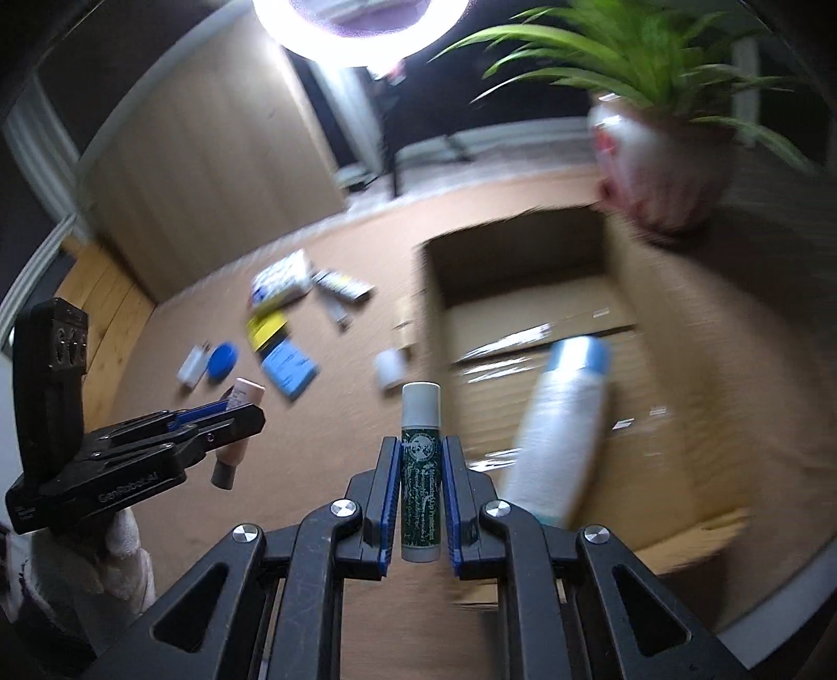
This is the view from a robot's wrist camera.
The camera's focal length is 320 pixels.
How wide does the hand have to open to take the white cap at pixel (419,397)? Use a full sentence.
The real width of the white cap at pixel (419,397) is roughly 15 mm.
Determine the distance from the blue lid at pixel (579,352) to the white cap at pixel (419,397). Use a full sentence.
The real-world distance between the blue lid at pixel (579,352) and the white cap at pixel (419,397) is approximately 128 mm.
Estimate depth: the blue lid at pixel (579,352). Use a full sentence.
The scene depth at the blue lid at pixel (579,352) is 194 mm.
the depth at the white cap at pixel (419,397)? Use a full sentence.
The distance between the lens and the white cap at pixel (419,397) is 124 mm.
